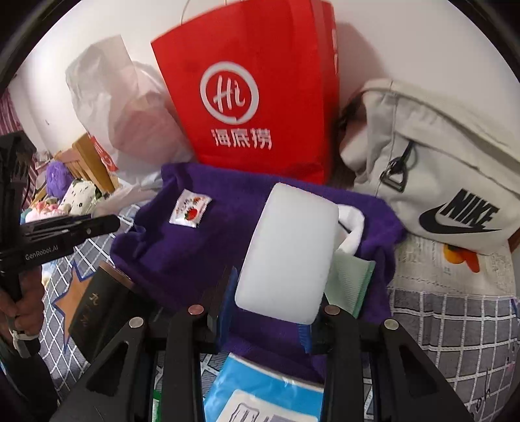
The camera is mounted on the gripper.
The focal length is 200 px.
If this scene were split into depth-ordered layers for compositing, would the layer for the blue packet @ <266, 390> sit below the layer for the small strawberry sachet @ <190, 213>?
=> No.
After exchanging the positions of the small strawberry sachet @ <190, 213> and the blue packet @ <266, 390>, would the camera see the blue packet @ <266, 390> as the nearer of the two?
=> No.
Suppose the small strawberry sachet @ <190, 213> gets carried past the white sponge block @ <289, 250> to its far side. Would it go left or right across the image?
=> Right.
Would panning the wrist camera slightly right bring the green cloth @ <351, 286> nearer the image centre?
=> Yes.
